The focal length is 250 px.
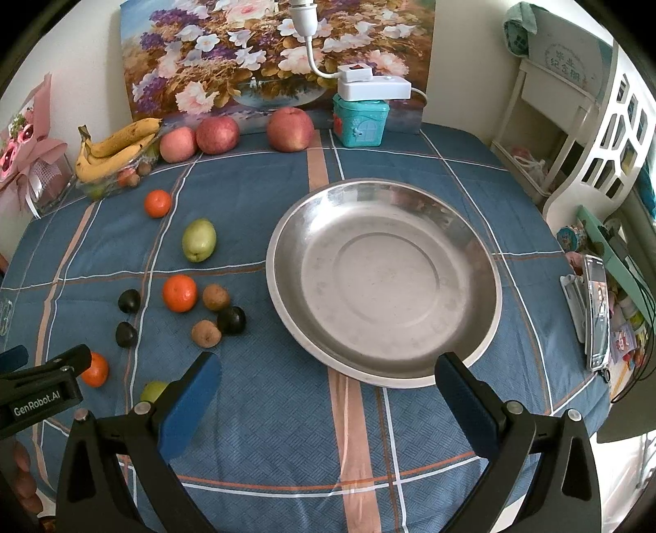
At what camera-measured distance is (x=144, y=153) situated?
29.6 cm

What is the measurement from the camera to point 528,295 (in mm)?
239

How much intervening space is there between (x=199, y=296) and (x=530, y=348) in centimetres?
35.6

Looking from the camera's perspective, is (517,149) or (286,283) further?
(517,149)

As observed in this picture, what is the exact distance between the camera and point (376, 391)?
18.7 cm

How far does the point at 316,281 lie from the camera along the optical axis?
0.238m

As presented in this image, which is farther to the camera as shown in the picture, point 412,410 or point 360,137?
point 360,137

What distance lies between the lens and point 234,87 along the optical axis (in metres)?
0.320

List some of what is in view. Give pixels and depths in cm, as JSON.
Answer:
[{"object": "steel plate", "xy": [487, 262], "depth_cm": 22.4}]

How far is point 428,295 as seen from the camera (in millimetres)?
236

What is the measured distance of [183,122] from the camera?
1.137 ft

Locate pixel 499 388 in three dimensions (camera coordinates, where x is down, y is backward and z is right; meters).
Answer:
(0.103, -0.184, 0.166)

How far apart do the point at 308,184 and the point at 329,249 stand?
105mm

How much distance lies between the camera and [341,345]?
20.6 cm

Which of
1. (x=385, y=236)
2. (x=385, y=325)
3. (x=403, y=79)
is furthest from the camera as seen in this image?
(x=403, y=79)

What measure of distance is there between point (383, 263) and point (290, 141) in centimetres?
23.3

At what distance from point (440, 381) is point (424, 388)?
113 millimetres

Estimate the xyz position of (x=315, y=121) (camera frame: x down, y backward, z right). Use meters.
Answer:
(-0.294, -0.394, -0.021)
